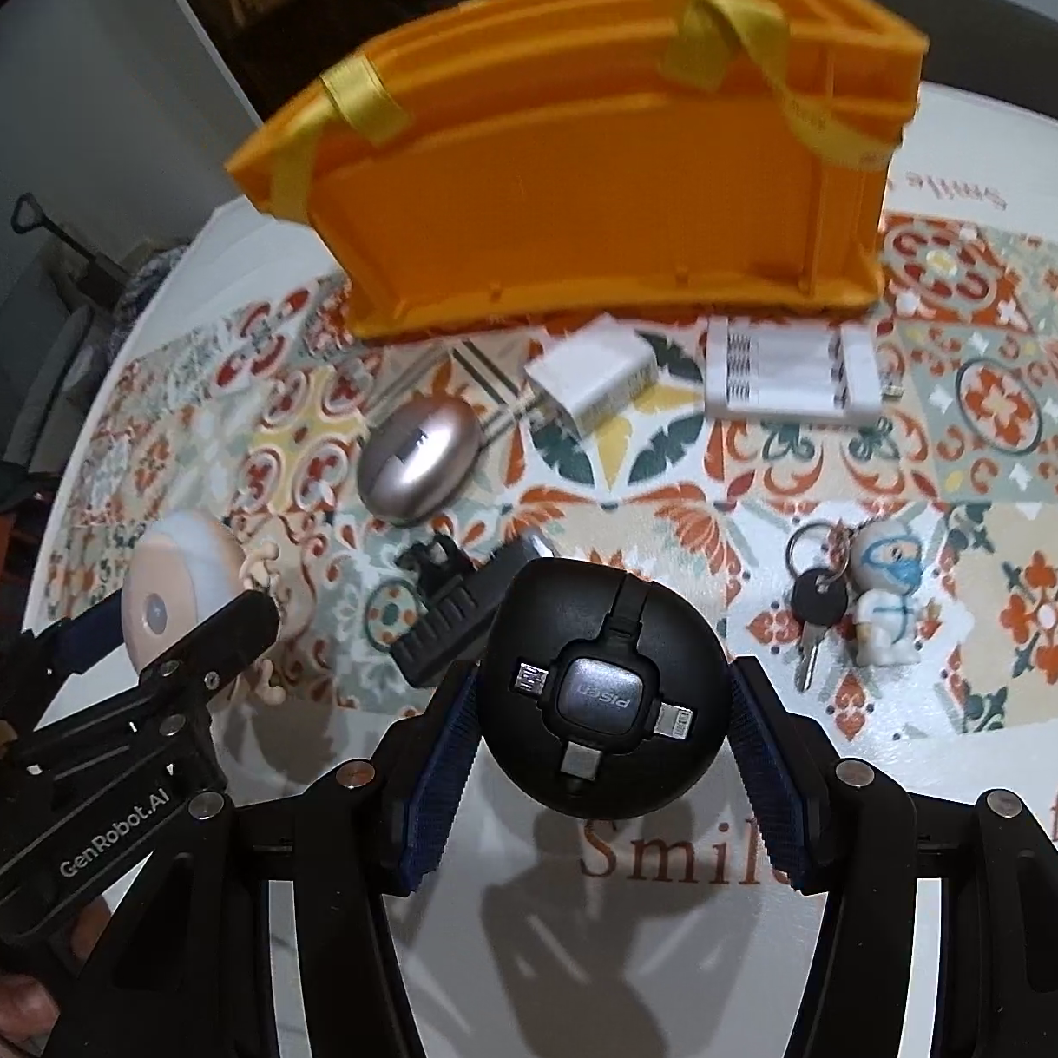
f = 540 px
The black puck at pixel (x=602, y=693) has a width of 0.052 m.
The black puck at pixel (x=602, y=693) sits 0.101 m from the camera.
